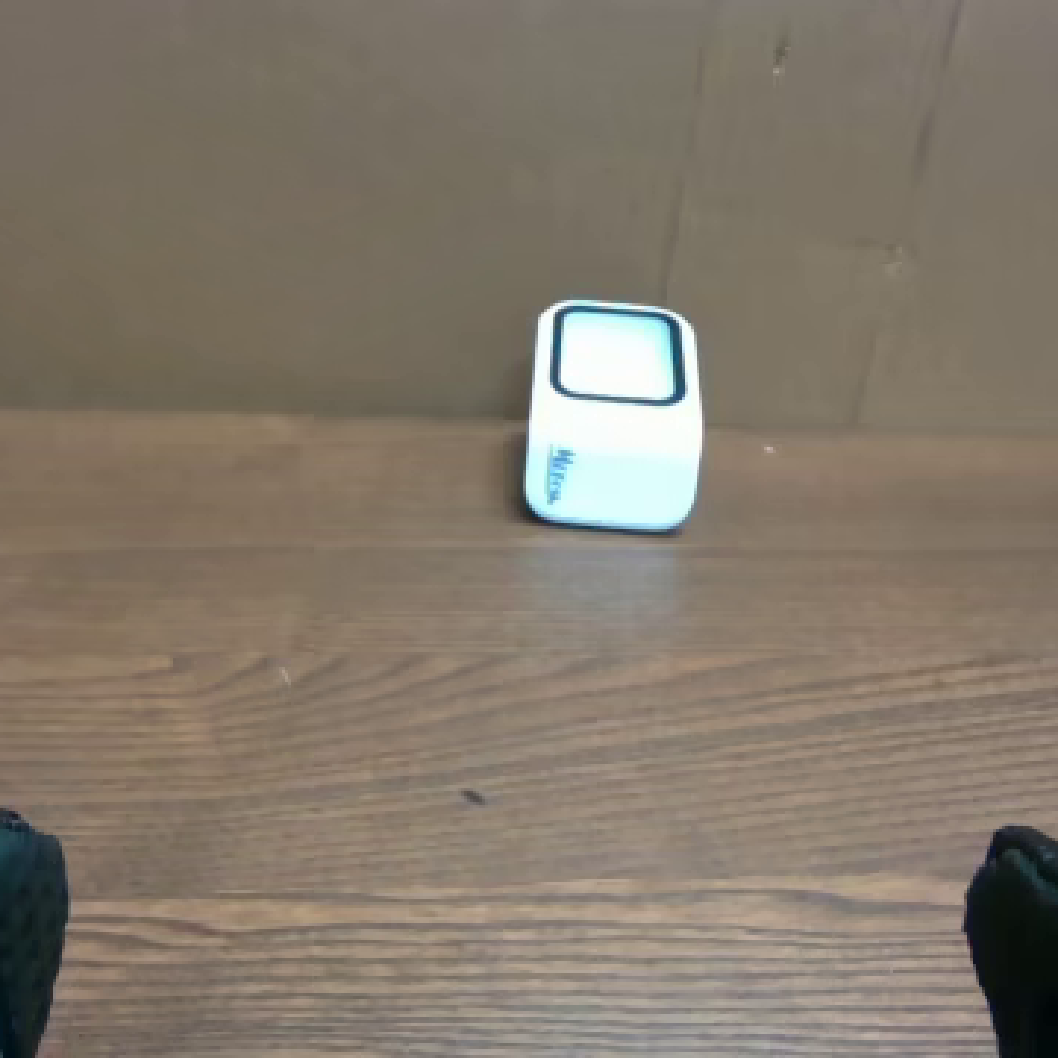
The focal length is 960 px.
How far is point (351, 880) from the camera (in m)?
0.303
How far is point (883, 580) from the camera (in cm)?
48.5
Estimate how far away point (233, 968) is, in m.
0.273
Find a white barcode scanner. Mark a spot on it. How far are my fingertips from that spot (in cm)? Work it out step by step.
Where the fingertips would meet: pixel (497, 870), depth ~ 9.5 cm
White barcode scanner: pixel (615, 412), depth ~ 49.4 cm
Ahead = object depth - fingertip depth = 49.4 - 9.5 = 39.9 cm
Right of the fingertips ~ 5.7 cm
Down from the fingertips ~ -9.6 cm
Total distance = sqrt(ahead**2 + right**2 + down**2) = sqrt(39.9**2 + 5.7**2 + (-9.6)**2) = 41.4 cm
